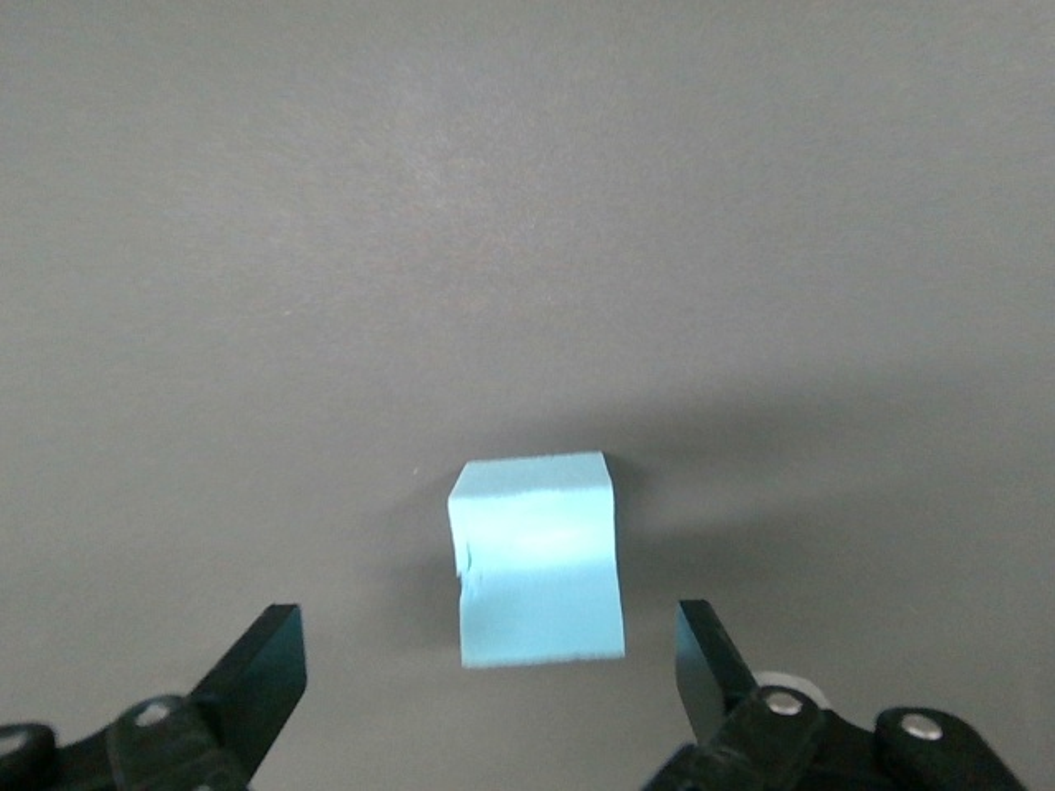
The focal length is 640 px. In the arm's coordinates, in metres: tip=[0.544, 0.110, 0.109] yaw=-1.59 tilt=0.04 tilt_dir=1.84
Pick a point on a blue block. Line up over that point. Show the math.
Blue block: at (533, 519)
Spot straight below the gripper: (506, 578)
Offset right in the picture: about 0.010 m
Offset up in the picture: about 0.019 m
Picture right, in the arm's axes = (cos(yaw), sin(yaw)) = (cos(-1.59), sin(-1.59)) = (-0.019, -1.000)
Picture up, in the arm's axes = (-sin(yaw), cos(yaw)) = (1.000, -0.019)
Move = offset right * picture right + offset up * picture up = 0.010 * (-0.019, -1.000) + 0.019 * (1.000, -0.019) = (0.019, -0.010) m
New position = tip + move = (0.544, 0.110) + (0.019, -0.010) = (0.563, 0.100) m
Distance to move = sqrt(0.019^2 + (-0.010)^2) = 0.021 m
Lined up to begin with (within 0.02 m)? 0.021 >= 0.02, so no
